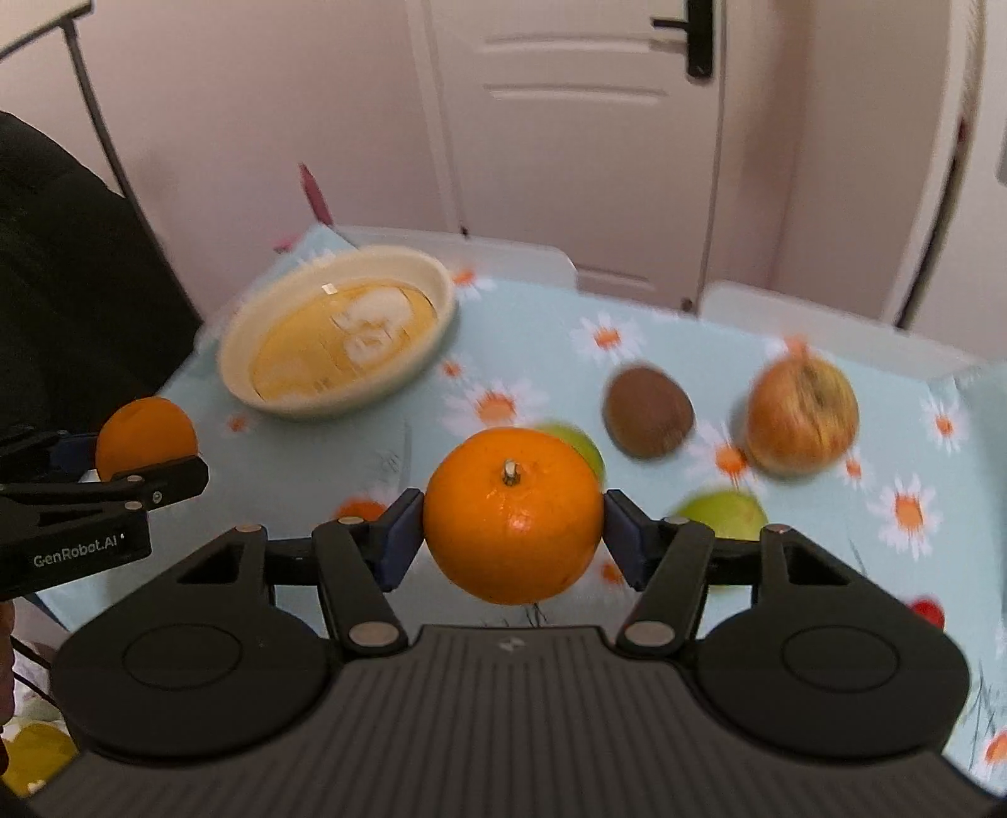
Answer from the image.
A gripper closing on the large orange at pixel (511, 506) needs an opening of about 49 mm.
The large orange at pixel (511, 506) sits 118 mm from the camera.
